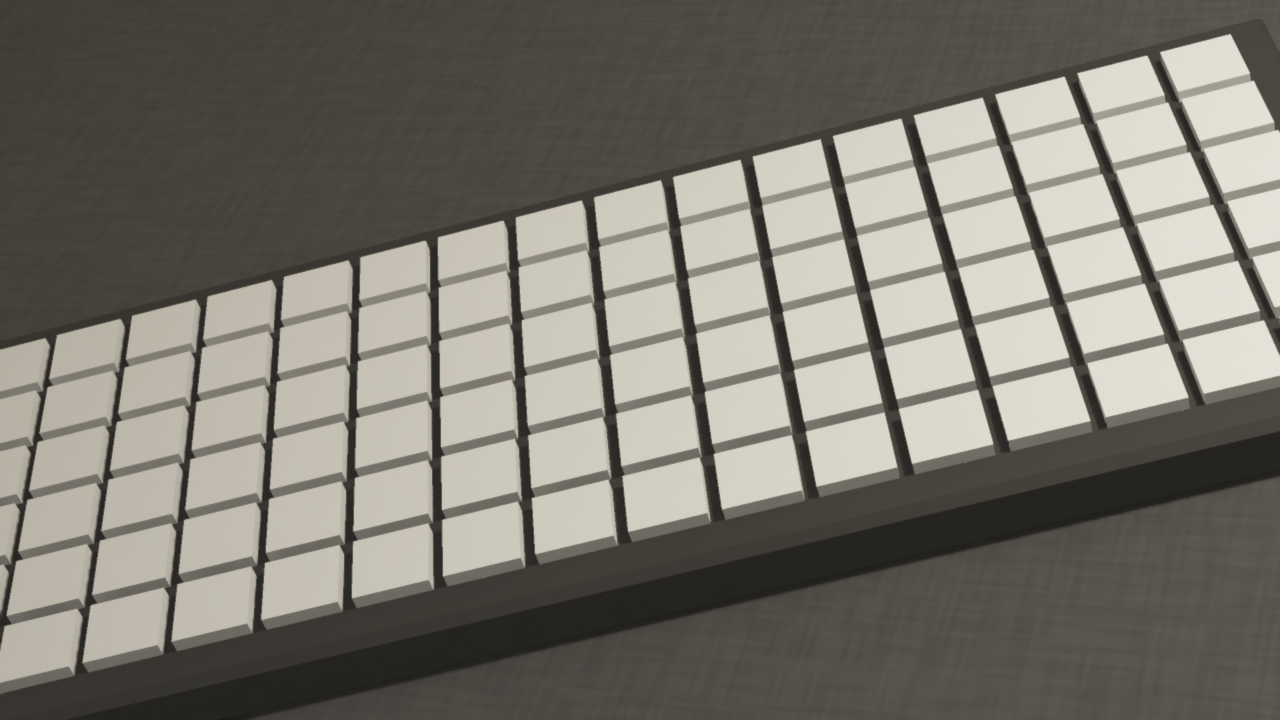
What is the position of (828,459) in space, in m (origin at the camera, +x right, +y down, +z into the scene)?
(0.037, 0.020, 0.460)

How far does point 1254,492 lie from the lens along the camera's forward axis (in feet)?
1.471

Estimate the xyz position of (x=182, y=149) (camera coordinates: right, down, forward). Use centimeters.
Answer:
(-12.5, -5.7, 63.8)

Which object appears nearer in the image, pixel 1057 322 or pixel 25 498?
pixel 1057 322

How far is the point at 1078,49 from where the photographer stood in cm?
56.7

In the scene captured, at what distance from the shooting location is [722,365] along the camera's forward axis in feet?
1.603

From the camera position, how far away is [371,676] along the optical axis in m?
0.467

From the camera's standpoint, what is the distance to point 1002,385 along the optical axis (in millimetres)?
463

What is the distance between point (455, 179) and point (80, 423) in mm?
118

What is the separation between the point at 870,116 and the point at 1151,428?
0.147 metres

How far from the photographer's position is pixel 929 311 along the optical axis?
1.590 feet

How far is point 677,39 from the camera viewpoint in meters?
0.615

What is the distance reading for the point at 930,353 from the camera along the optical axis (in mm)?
475

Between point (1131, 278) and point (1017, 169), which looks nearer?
point (1131, 278)

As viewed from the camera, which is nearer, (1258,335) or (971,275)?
(1258,335)

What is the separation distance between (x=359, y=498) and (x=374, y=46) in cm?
20.2

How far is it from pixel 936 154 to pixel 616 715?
0.154 metres

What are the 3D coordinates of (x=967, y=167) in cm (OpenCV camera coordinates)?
(7.2, -4.2, 51.7)

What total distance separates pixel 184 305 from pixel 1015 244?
0.197 m

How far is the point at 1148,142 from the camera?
50.7 cm

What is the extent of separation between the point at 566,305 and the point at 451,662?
0.092m
